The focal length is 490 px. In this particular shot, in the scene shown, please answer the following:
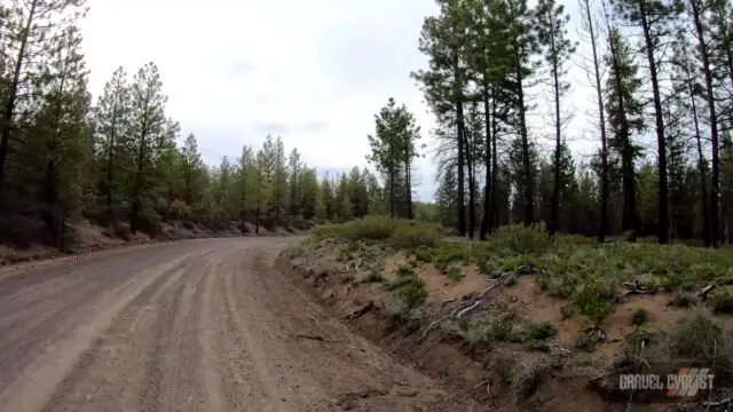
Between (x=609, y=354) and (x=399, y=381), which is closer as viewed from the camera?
(x=609, y=354)

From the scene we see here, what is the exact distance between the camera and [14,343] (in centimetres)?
709

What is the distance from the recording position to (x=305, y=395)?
5836mm

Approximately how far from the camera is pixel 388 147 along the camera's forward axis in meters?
47.3

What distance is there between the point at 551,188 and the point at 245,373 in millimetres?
65345

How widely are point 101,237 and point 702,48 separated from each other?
34.0 metres

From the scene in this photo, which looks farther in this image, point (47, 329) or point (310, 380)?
point (47, 329)

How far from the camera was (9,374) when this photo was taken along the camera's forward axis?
19.0 ft

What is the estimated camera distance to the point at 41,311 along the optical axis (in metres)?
9.26

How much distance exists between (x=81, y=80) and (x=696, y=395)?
2902cm

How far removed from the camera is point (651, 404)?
4.62 m

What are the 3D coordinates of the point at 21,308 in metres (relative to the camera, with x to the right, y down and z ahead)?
(-6.63, 1.97, 9.50)

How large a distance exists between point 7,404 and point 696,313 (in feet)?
23.7

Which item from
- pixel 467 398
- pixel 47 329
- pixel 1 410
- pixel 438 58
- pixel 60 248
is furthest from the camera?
pixel 438 58

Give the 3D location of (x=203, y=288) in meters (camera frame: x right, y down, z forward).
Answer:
(-4.30, 2.19, 13.03)

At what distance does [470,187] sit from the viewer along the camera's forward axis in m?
28.7

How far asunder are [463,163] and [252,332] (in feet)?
72.8

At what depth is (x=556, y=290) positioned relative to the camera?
754cm

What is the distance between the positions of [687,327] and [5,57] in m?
25.0

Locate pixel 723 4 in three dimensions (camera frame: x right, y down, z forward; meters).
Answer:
(15.50, -8.78, 21.50)

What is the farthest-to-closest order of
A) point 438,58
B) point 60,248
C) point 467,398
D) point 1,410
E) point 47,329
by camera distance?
point 438,58 → point 60,248 → point 47,329 → point 467,398 → point 1,410

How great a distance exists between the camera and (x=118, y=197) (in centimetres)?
3784

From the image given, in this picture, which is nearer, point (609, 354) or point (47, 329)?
point (609, 354)
